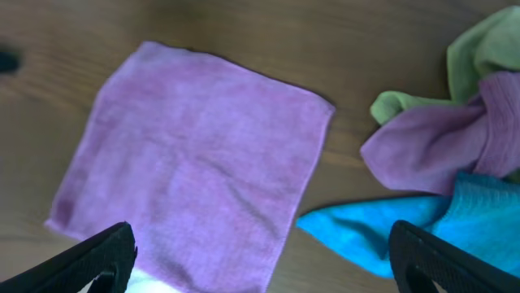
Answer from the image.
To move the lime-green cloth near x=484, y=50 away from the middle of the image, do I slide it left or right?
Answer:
right
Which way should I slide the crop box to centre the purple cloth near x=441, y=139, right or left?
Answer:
right
